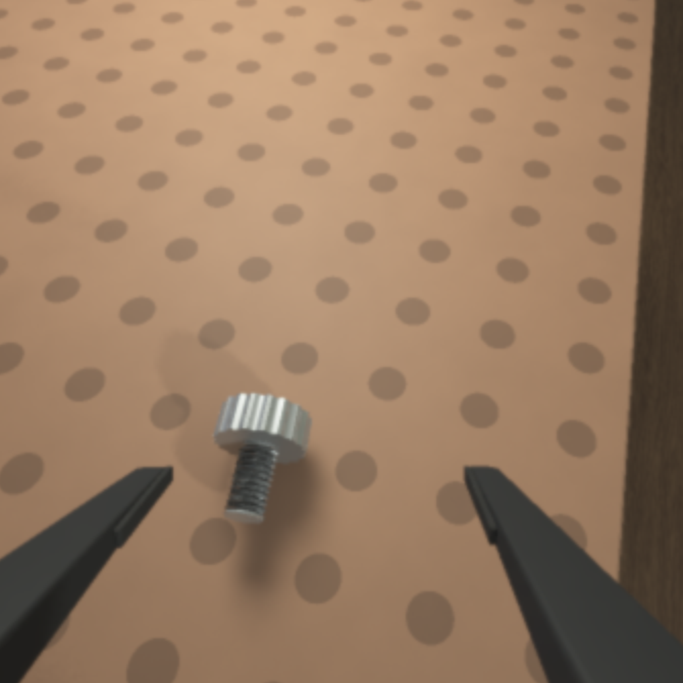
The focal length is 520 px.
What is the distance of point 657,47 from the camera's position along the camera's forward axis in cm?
194.5

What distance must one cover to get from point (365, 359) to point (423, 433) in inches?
2.34

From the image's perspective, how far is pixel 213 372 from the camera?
32.7 centimetres

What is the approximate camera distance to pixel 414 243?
37.8 centimetres

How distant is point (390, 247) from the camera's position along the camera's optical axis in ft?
1.236

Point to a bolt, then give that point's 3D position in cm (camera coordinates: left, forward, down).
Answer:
[259, 445], at (4.0, 26.5, 5.2)

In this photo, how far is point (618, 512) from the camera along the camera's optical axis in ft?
0.875

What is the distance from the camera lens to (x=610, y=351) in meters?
0.320

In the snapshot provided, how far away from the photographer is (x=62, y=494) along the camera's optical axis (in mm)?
291

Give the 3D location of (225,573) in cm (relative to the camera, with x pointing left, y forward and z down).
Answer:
(5.6, 26.3, 11.5)

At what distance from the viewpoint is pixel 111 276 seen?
1.223 feet

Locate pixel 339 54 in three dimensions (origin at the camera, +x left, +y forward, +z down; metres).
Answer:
(0.000, 0.520, -0.286)
